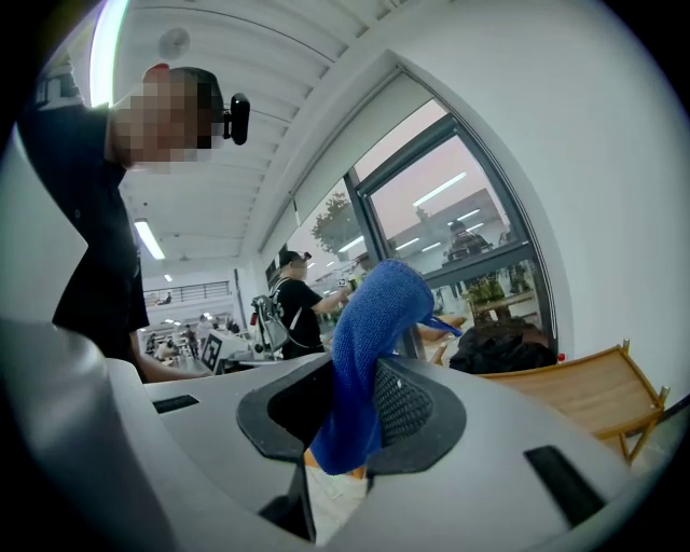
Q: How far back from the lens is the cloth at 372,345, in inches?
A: Its depth is about 3.5 inches.
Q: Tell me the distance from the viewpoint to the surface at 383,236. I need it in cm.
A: About 114.4 centimeters.
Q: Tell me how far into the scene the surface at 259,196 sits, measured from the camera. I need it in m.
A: The surface at 259,196 sits about 2.061 meters away.
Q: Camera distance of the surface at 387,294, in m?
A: It's roughly 0.094 meters from the lens.
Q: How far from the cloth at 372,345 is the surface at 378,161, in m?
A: That's roughly 1.317 meters.
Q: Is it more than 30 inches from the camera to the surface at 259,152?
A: yes
